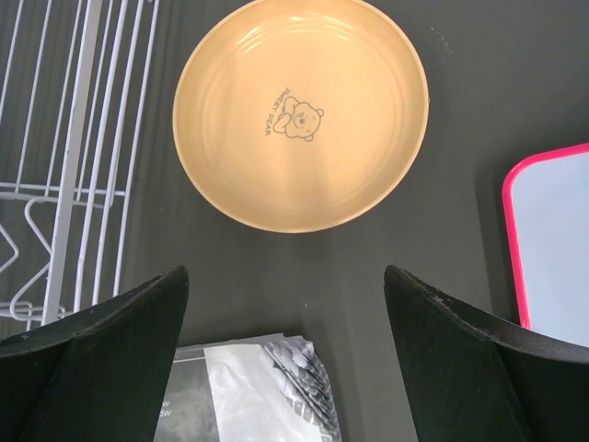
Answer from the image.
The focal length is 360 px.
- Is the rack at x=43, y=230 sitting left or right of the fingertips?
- left
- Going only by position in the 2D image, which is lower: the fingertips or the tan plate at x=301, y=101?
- the fingertips
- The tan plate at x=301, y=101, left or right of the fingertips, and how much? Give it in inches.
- right 0.4 in
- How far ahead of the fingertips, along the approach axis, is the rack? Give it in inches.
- 4.9 in
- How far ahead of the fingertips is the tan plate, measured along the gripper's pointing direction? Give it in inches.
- 7.6 in
